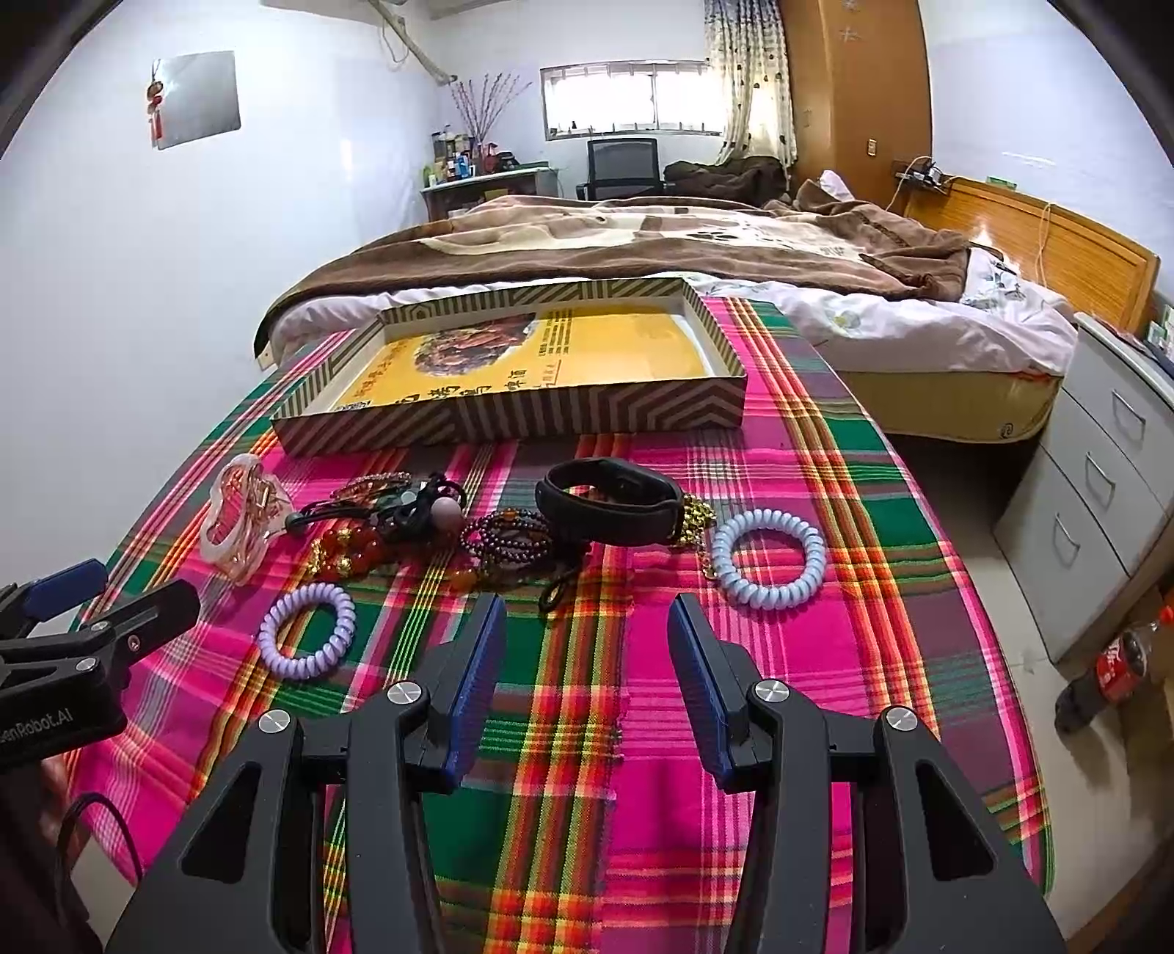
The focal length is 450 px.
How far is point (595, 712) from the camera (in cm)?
14.4
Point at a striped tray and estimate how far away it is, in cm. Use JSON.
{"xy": [307, 428], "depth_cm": 26.6}
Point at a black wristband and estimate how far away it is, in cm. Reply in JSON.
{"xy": [646, 508], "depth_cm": 18.0}
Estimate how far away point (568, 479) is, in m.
0.211
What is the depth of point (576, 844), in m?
0.108
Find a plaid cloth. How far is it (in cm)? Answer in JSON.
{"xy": [577, 836], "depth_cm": 11.0}
